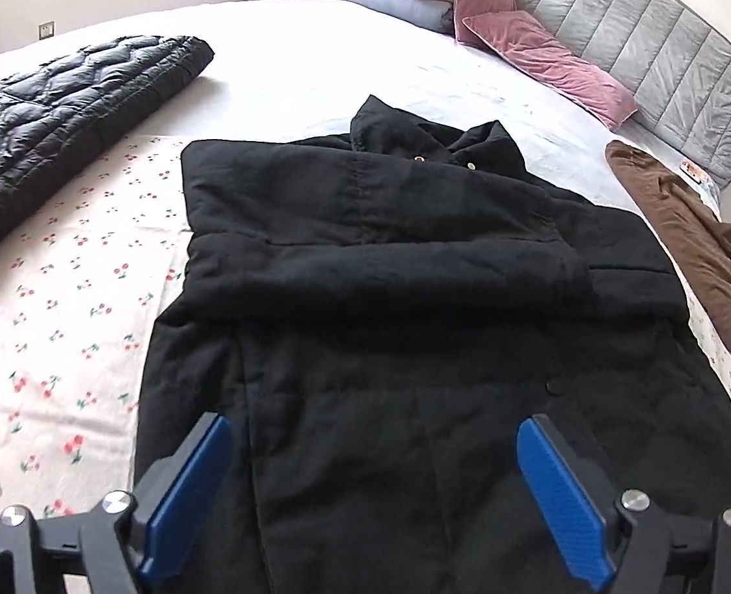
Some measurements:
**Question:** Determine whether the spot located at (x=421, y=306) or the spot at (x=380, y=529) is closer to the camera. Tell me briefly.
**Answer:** Looks like the spot at (x=380, y=529).

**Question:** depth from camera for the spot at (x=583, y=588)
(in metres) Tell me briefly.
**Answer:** It's about 0.177 m away.

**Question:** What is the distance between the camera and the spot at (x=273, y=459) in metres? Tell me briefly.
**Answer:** The depth is 0.203 m.

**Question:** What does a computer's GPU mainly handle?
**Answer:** Graphics and parallel calculations

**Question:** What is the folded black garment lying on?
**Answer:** It is lying on a bed, partly over a cherry-print cloth.

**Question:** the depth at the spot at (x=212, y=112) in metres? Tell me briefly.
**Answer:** Maybe 0.485 m.

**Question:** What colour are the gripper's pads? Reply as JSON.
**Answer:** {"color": "blue"}

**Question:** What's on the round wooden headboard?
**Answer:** The headboard is grey and padded, not wooden.

